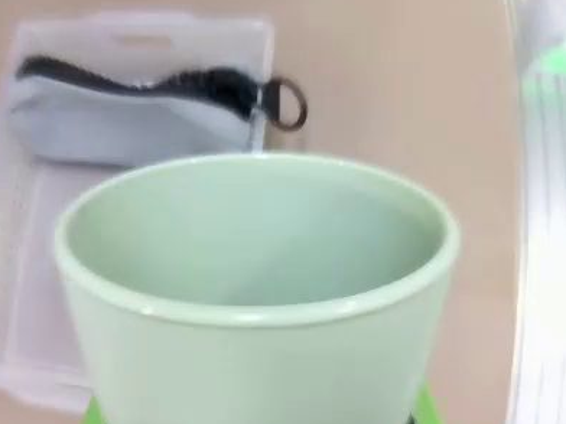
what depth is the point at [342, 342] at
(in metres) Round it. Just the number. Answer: 0.08
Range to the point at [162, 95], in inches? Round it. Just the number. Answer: 13
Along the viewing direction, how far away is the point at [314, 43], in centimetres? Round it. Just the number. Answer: 47
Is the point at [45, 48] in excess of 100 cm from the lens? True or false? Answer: false
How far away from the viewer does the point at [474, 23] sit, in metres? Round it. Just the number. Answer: 0.49
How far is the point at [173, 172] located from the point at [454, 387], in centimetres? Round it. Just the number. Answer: 33
